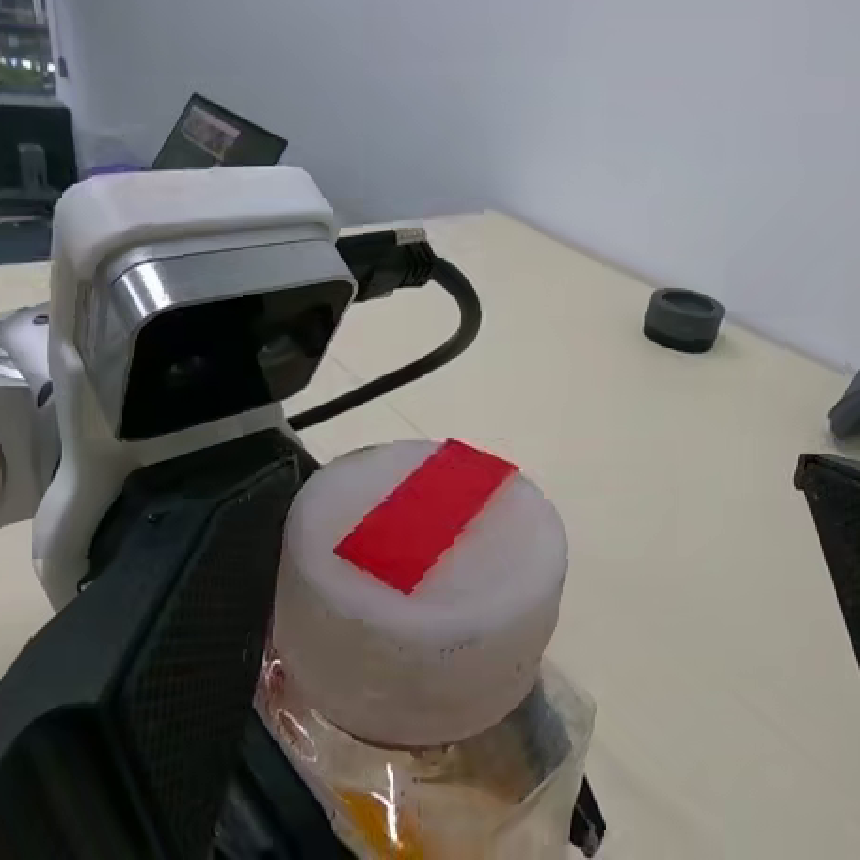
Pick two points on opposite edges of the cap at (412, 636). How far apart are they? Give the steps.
True size ≈ 4.5 cm
Opposite edges: (396, 743), (442, 444)
Size in the image = √((442 − 396)² + (743 − 444)²) = 303 px
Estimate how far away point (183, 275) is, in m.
0.12
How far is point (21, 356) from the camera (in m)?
0.20
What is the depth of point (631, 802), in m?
0.27
